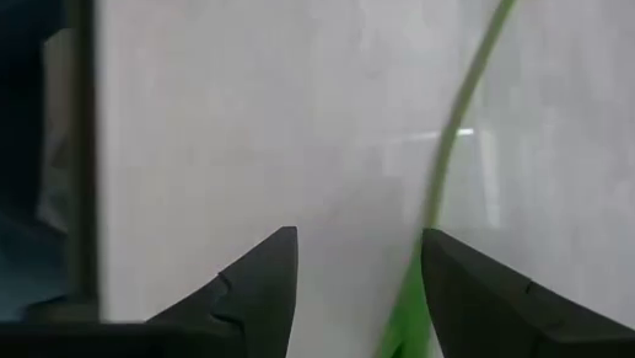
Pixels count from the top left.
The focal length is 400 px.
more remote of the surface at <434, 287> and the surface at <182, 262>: The surface at <182, 262>
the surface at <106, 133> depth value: 17.1 cm
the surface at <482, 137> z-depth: 15.3 cm
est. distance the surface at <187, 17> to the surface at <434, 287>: 14.9 cm
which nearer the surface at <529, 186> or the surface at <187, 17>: The surface at <529, 186>
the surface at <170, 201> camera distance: 16.6 cm
